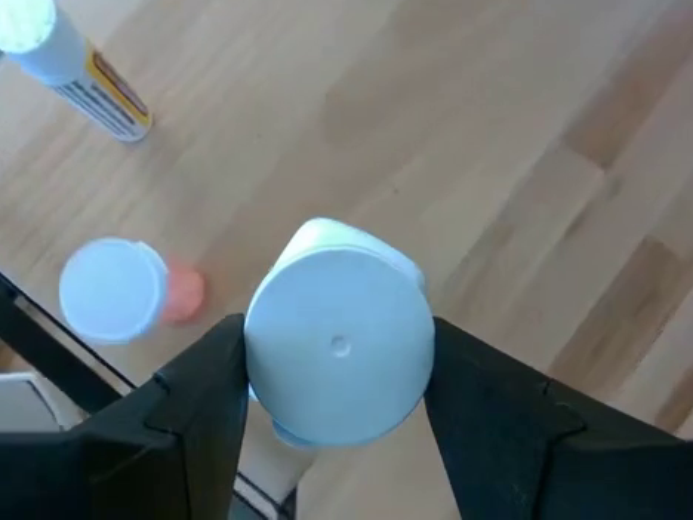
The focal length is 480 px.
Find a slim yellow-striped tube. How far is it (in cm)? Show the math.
Pixel: (65, 54)
Endpoints: (49, 87), (92, 44)
Apparent size = √((92 − 49)² + (87 − 44)²) = 61 px
Physical size ≈ 1.7 cm
Distance = focal length × physical size / apparent size = 480 × 1.7 / 61 = 13.4 cm
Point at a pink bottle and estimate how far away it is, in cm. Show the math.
Pixel: (126, 289)
Endpoints: (132, 242), (132, 338)
Apparent size = 338 − 242 = 96 px
Physical size ≈ 2.4 cm
Distance = focal length × physical size / apparent size = 480 × 2.4 / 96 = 12.0 cm
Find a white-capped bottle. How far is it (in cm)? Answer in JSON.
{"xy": [339, 347], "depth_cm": 9.2}
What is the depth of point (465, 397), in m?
0.081
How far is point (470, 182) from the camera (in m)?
0.174
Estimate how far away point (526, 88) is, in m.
0.172
